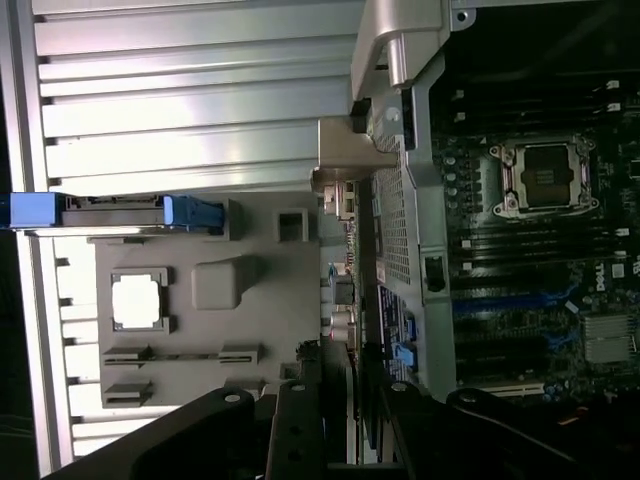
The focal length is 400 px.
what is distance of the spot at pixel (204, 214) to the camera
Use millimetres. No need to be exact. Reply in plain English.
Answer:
It's 285 mm away.
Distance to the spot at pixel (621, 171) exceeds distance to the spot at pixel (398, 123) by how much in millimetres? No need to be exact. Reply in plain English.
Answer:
136 mm, approximately.
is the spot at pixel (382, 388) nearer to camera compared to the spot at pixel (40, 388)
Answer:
yes
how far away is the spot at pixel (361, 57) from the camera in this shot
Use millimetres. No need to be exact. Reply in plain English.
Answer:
Its depth is about 275 mm.
